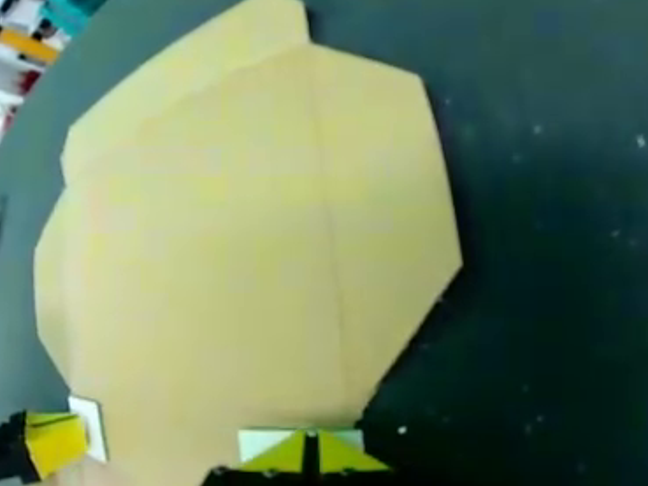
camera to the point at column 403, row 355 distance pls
0.094 meters
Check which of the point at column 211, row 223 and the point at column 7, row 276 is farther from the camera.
The point at column 7, row 276
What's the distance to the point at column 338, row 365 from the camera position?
0.100 meters
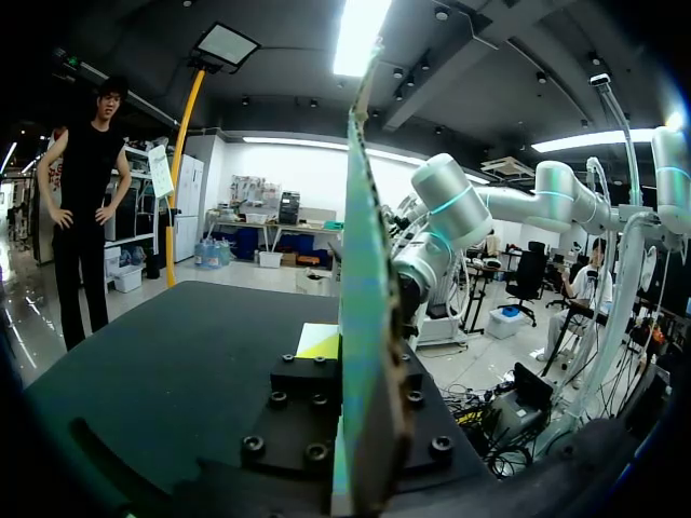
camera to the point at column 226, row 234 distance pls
4.110 meters
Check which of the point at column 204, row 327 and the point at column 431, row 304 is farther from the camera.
The point at column 431, row 304
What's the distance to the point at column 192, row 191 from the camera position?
3.446 meters
